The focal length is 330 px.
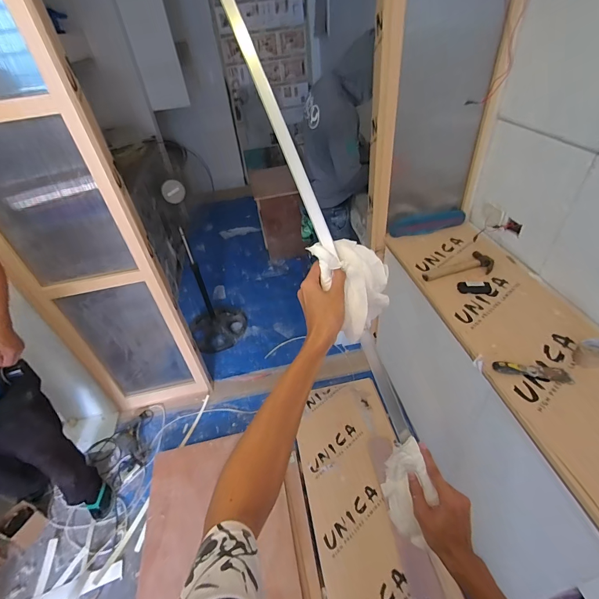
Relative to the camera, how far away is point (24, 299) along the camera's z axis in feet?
4.569

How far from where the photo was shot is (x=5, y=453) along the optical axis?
1.129m

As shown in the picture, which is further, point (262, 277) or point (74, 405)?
point (262, 277)

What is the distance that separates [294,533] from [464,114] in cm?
184.1

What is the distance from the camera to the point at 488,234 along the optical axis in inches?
56.04

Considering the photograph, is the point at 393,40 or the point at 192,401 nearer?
the point at 393,40

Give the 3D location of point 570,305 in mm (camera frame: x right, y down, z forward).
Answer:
(911, 20, 1119)

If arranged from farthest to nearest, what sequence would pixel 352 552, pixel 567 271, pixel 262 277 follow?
pixel 262 277, pixel 352 552, pixel 567 271

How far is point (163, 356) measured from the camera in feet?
5.994

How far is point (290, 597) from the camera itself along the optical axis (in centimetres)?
126.1

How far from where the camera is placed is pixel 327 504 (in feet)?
4.843

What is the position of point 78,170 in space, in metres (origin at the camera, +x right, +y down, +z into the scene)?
(-0.778, -0.453, 1.172)

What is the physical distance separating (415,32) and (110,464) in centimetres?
241.5

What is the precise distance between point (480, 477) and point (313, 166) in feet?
5.243

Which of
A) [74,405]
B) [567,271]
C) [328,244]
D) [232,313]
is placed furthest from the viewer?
[232,313]

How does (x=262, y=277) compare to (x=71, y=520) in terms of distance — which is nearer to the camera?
(x=71, y=520)

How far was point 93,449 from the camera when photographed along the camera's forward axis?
1781 millimetres

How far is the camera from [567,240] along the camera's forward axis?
111.9 cm

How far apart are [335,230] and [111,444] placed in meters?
1.724

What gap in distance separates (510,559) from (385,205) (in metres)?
1.459

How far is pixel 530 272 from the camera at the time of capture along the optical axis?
127.0 cm

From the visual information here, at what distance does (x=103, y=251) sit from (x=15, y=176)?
1.181ft

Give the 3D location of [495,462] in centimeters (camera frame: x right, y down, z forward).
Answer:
(75.5, 63.0, 128.3)
